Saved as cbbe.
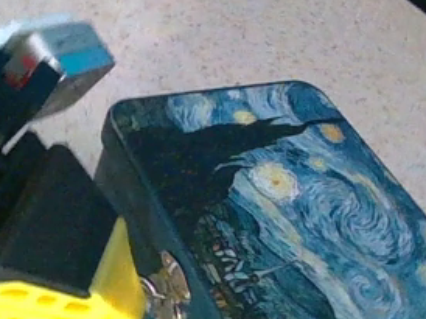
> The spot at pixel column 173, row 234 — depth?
23.9 centimeters
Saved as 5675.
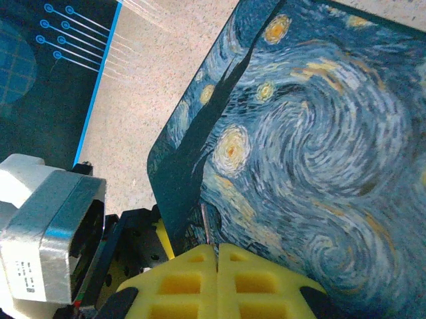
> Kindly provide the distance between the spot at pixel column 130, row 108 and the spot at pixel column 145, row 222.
30.5 centimeters
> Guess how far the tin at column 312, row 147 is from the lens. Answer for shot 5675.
8.1 centimeters
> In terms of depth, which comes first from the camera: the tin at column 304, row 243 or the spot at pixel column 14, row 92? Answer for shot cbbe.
the spot at pixel column 14, row 92
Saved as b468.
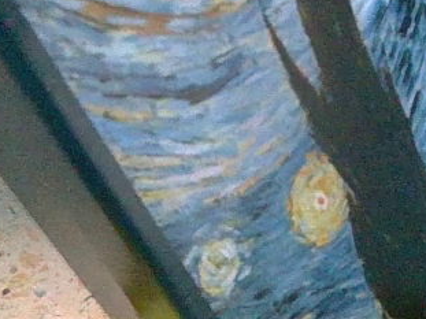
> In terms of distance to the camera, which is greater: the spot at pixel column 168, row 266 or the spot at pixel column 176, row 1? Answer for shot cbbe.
the spot at pixel column 176, row 1
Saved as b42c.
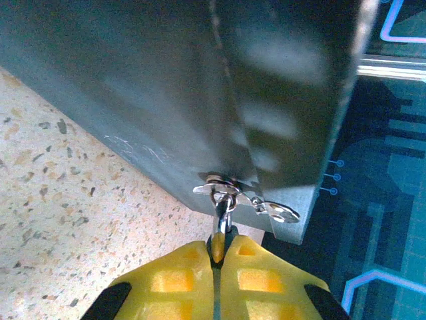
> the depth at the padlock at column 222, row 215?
9.1 centimeters
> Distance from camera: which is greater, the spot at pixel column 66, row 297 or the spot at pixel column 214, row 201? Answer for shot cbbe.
the spot at pixel column 214, row 201
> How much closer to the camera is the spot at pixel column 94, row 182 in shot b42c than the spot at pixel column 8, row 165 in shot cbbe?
10.0 centimeters
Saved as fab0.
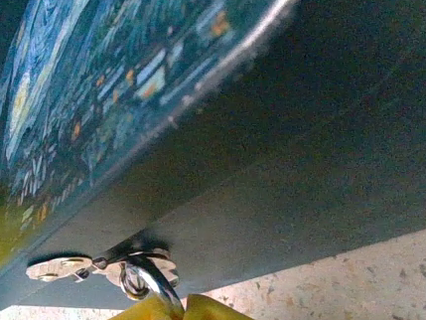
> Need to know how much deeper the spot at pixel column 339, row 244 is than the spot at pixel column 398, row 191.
2.4 centimeters
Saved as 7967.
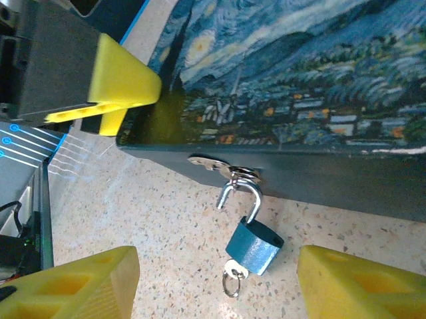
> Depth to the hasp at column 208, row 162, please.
11.1 centimeters
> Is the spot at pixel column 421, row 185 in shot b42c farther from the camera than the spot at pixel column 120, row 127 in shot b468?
yep
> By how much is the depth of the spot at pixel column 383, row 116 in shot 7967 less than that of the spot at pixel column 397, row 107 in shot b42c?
58.6 centimeters
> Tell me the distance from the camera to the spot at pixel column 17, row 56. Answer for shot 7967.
12.8 centimeters
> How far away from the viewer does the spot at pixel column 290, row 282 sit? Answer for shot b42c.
6.3 centimeters
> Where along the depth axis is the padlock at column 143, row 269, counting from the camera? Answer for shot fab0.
8.8 centimeters
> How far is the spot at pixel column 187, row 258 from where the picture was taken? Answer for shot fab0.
10.0 centimeters
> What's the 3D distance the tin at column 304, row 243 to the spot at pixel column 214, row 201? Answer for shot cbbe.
4.1 centimeters
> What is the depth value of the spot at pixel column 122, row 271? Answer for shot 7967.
8.0 centimeters
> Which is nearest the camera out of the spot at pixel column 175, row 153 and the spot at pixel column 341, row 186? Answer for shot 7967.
the spot at pixel column 341, row 186
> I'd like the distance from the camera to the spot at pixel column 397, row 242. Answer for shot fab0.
9.5 centimeters
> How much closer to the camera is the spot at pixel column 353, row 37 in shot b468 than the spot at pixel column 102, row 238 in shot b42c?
4.9 centimeters
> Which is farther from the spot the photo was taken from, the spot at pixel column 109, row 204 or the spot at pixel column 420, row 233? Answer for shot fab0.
the spot at pixel column 420, row 233
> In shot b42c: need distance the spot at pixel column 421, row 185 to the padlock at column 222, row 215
69.4 centimeters
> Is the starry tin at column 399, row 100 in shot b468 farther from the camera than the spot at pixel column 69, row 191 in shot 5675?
nope
